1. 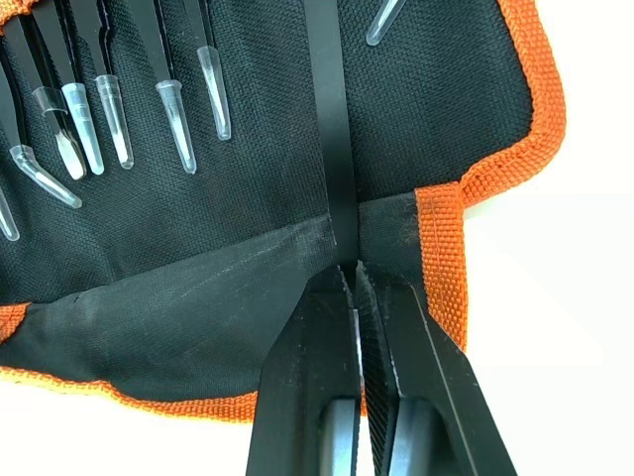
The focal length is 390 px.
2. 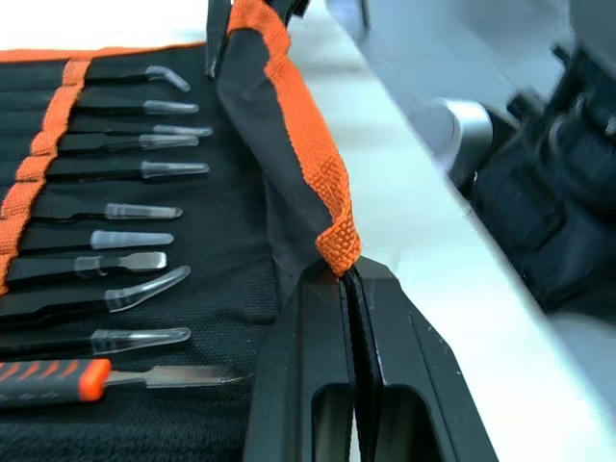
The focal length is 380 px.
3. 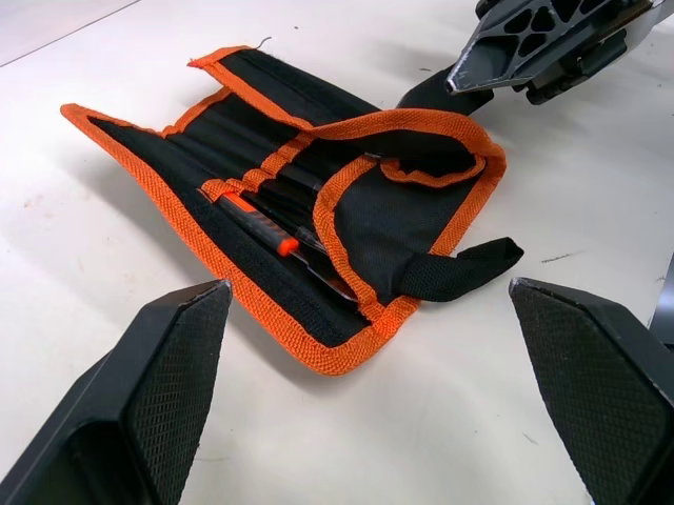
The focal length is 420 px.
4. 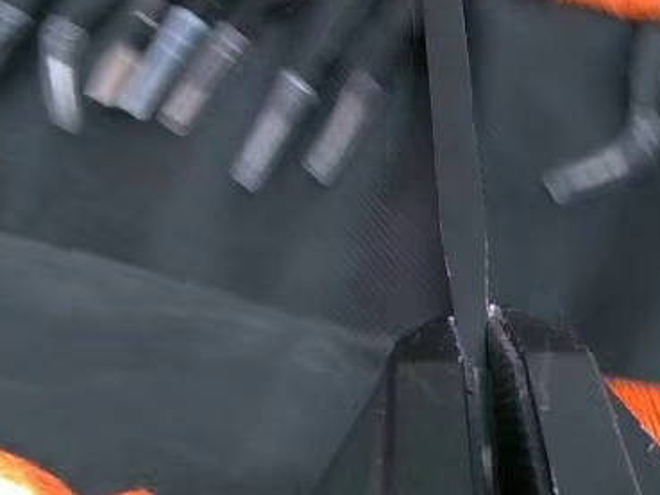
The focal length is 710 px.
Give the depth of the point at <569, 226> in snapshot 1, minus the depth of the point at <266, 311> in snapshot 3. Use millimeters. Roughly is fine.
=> -60 millimetres
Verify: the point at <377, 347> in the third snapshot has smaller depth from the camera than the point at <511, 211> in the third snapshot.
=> yes
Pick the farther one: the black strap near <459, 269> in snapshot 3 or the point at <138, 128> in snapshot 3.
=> the point at <138, 128> in snapshot 3
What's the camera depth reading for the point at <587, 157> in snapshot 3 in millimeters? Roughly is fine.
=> about 208 millimetres
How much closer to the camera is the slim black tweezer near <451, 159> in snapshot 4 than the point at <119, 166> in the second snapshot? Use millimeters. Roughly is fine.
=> 29 millimetres
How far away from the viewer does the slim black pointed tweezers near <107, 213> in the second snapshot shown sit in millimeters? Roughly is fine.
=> about 131 millimetres
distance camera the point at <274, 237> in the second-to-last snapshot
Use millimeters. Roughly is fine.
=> about 171 millimetres
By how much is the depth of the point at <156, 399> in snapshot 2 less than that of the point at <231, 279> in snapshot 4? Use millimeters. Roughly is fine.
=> 34 millimetres
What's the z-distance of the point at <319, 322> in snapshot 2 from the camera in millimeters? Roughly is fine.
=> about 66 millimetres
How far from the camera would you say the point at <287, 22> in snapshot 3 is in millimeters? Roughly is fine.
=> about 278 millimetres
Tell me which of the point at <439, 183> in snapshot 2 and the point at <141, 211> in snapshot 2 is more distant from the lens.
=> the point at <439, 183> in snapshot 2
